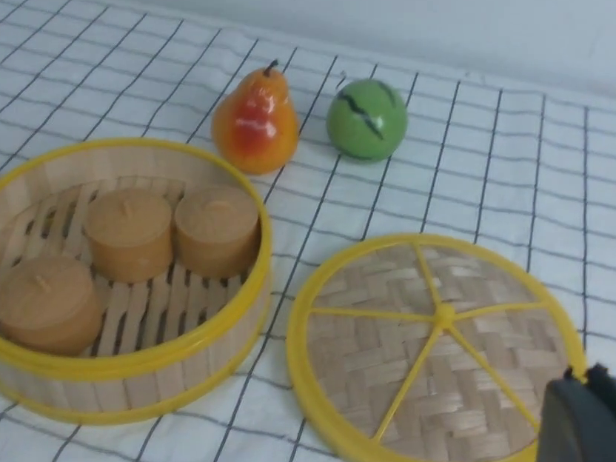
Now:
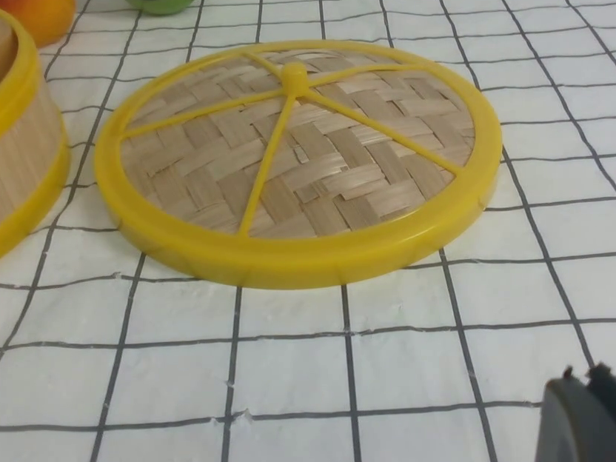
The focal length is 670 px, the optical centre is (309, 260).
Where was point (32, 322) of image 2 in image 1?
[226, 461]
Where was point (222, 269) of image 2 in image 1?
[355, 460]
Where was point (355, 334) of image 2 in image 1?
out of view
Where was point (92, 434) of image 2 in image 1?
out of view
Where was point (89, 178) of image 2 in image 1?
[279, 331]
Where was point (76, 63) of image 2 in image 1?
[286, 201]
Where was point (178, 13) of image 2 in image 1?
[369, 161]
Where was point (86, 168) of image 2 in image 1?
[279, 321]
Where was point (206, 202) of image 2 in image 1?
[357, 403]
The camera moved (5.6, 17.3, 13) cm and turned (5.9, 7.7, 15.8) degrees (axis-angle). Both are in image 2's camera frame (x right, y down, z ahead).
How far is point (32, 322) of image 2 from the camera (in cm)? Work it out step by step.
Match in image 1: (226, 461)
Lens distortion: small
Without the rotation = (226, 461) rotated by (-5.9, -7.7, -15.8) degrees = (200, 572)
Parallax in y = 572 − 322 = 250 px
Pixels from centre = 572 − 260 = 312 px
Depth = (focal length × move down − pixels from centre × move ahead) / parallax = (670 × 17.3 − 312 × 13) / 250 = (11591 − 4056) / 250 = 7535 / 250 = 30.1 cm
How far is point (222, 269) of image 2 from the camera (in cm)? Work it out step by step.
Match in image 1: (355, 460)
Lens distortion: small
Without the rotation = (355, 460) rotated by (-5.9, -7.7, -15.8) degrees = (330, 527)
Parallax in y = 527 − 269 = 258 px
Pixels from centre = 527 − 260 = 267 px
Depth = (focal length × move down − pixels from centre × move ahead) / parallax = (670 × 17.3 − 267 × 13) / 258 = (11591 − 3471) / 258 = 8120 / 258 = 31.5 cm
